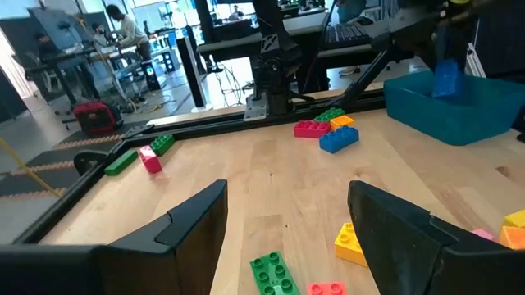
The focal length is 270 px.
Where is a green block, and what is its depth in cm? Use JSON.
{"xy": [113, 169], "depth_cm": 50.8}
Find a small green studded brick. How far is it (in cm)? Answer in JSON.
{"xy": [162, 142], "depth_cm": 56.5}
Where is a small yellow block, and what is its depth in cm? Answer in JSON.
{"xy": [349, 251], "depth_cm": 25.6}
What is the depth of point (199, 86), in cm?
343.8
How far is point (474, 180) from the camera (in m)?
0.33
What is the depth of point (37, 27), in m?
3.37
